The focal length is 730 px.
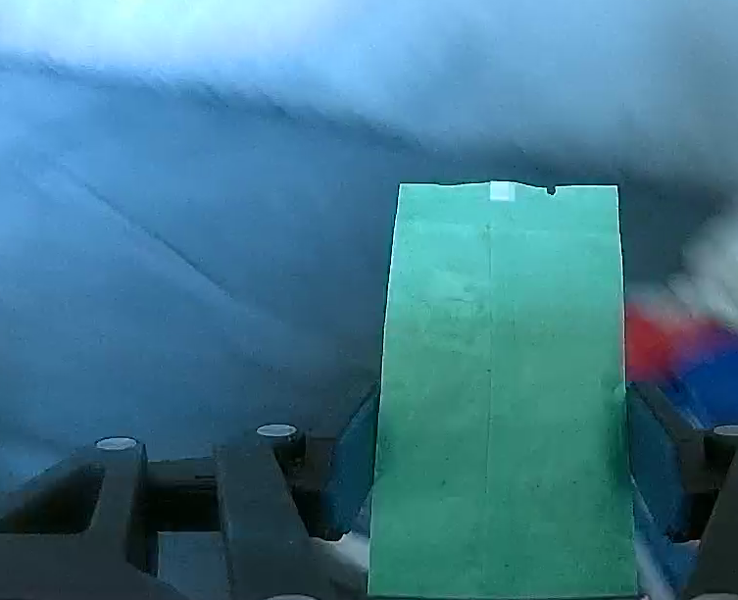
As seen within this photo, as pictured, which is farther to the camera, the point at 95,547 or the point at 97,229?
the point at 97,229

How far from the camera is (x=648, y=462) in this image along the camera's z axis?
0.112m

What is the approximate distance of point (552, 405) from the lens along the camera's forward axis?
0.133 metres

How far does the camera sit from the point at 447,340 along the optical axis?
0.143 m

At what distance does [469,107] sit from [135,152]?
27.9 cm

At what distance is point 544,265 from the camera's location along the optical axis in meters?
0.148

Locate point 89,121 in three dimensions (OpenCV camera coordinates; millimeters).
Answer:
(-261, -154, 627)

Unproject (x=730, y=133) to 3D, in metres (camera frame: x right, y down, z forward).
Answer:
(0.277, -0.126, 0.508)

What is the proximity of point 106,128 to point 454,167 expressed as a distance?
31.0 cm

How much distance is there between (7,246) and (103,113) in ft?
0.770

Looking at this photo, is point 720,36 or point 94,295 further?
point 720,36

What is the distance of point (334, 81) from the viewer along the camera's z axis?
2.014 ft

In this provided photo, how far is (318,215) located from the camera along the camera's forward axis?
503 mm

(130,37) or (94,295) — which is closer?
(94,295)

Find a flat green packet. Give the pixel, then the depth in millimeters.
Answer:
[506, 335], 142 millimeters

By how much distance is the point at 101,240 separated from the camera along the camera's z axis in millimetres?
458

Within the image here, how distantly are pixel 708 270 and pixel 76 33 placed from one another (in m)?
0.625

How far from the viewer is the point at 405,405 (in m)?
0.138
